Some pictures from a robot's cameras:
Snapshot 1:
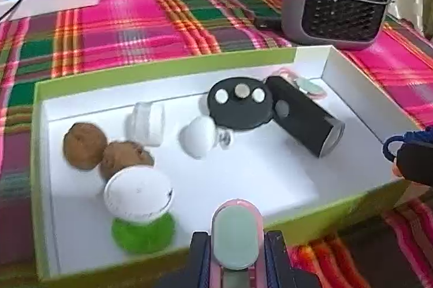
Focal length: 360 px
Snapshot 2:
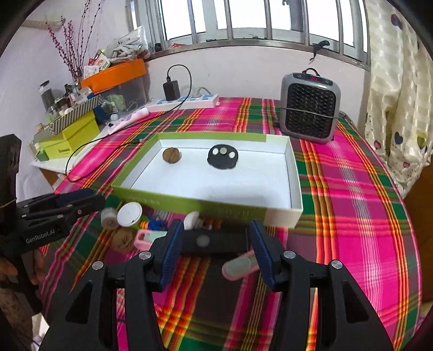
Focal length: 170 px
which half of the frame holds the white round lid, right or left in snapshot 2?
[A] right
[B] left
[B]
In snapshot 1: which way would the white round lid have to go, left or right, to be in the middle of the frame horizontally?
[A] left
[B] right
[B]
